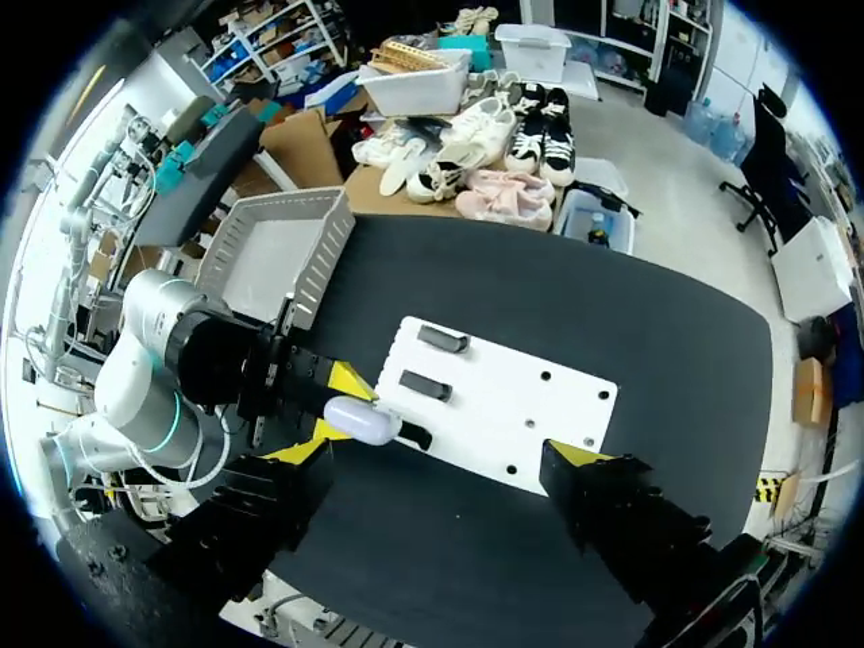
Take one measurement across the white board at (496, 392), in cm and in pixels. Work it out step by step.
Physical size ≈ 15.9 cm
Edges: (470, 471), (511, 349)
Size in pixels = √((511 - 470)² + (471 - 349)²) = 129 px
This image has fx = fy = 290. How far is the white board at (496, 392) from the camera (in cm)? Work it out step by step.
Distance from the camera = focal length · physical size / size in pixels = 290 · 15.9 / 129 = 35.7 cm
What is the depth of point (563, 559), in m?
0.265
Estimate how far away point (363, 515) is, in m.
0.334
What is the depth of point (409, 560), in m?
0.305
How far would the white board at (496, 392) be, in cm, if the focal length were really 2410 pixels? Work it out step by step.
Distance from the camera = focal length · physical size / size in pixels = 2410 · 15.9 / 129 = 297.0 cm
